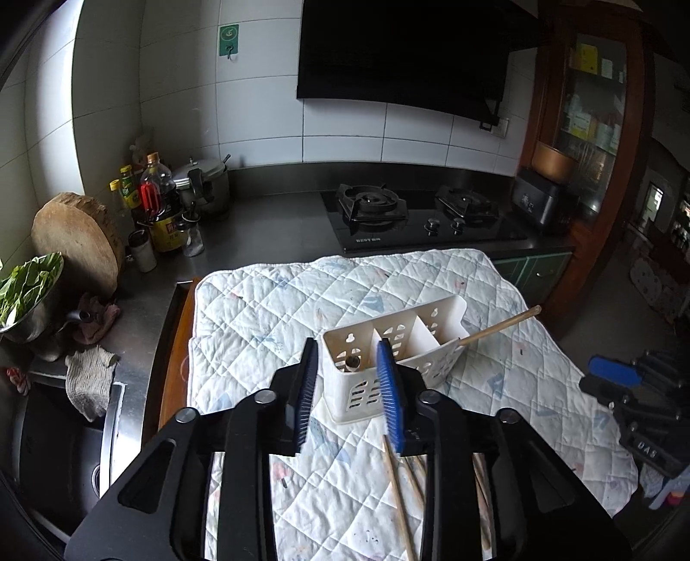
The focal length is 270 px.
The scene depth at the white plastic utensil caddy at (420, 336) is 33.7cm.
In this photo, of the pot at (212, 188) and the wooden chopstick at (500, 324), the more distant one is the pot.
From the lens, the gas hob at (414, 213) is about 94.4cm away.
distance from the white plastic utensil caddy at (420, 336) to the quilted mat at (268, 311) is roughly 29.3cm
The gas hob at (414, 213) lies at a distance from the surface at (559, 397) of about 77.5cm.
